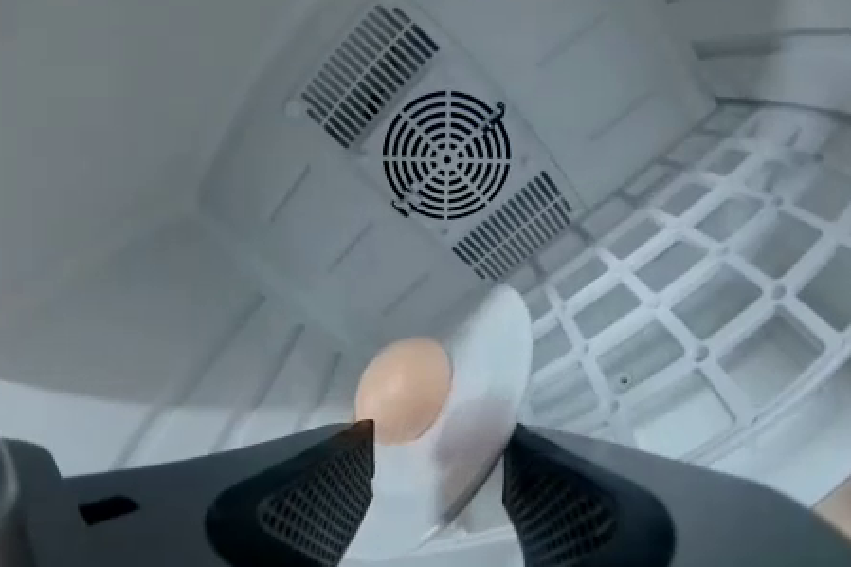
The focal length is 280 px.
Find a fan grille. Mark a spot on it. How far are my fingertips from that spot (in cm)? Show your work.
Where the fingertips would meet: pixel (421, 417), depth ≈ 10.7 cm
Fan grille: pixel (448, 143), depth ≈ 16.9 cm
Ahead = object depth − fingertip depth = 16.9 − 10.7 = 6.2 cm
Right of the fingertips ≈ 1.3 cm
Down from the fingertips ≈ -14.1 cm
Straight-line distance = √(ahead² + right² + down²) = √(6.2² + 1.3² + (-14.1)²) = 15.5 cm
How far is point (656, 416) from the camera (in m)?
0.20
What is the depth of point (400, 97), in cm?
15.6
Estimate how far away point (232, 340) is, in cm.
17.1
